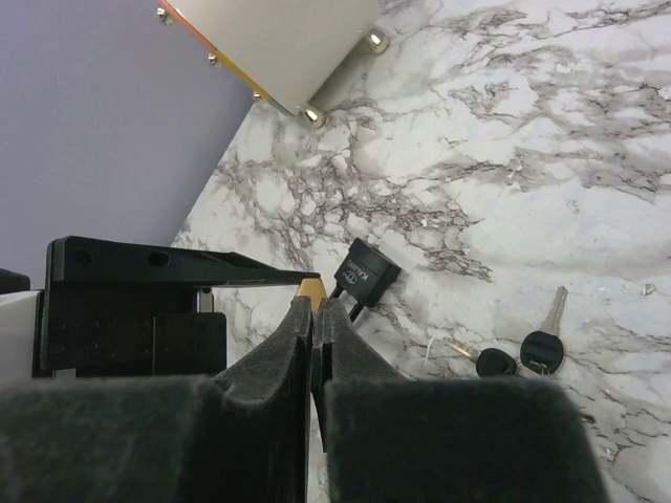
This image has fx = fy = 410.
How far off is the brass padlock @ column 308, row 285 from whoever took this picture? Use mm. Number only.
195
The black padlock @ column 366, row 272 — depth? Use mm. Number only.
384
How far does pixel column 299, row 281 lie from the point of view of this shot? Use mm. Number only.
213
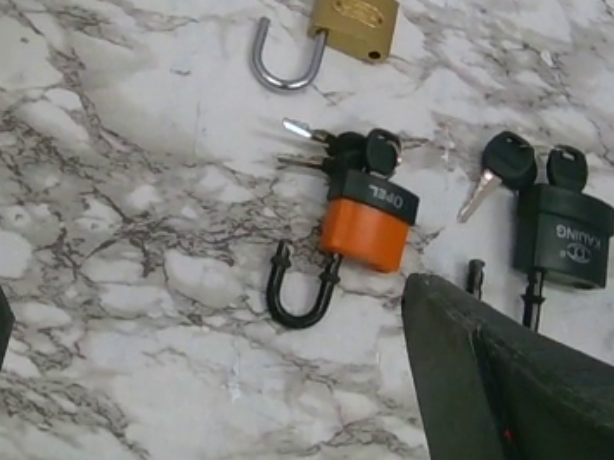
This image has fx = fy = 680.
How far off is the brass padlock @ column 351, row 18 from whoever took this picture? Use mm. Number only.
380
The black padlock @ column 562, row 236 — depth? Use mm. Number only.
381
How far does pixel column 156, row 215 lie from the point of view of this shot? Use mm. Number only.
320
